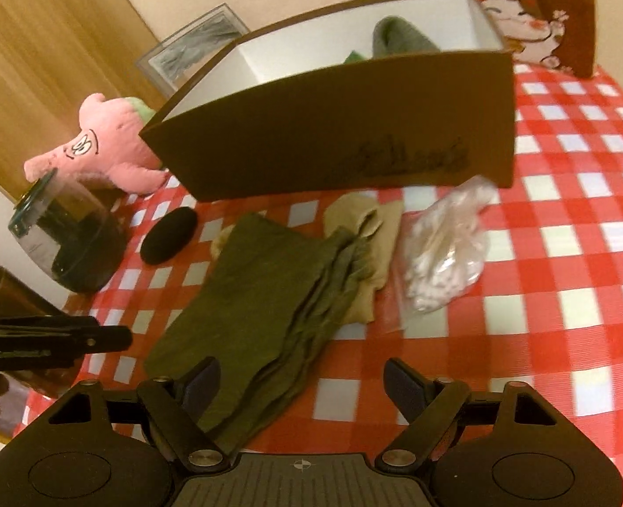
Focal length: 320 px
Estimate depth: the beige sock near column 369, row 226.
Around 22.8 cm.

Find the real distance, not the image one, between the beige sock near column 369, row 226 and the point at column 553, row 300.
About 13.7 cm.

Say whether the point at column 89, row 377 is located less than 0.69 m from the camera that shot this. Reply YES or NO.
YES

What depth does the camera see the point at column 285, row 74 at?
Its depth is about 45.0 cm.

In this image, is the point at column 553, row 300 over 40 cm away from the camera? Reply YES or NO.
NO

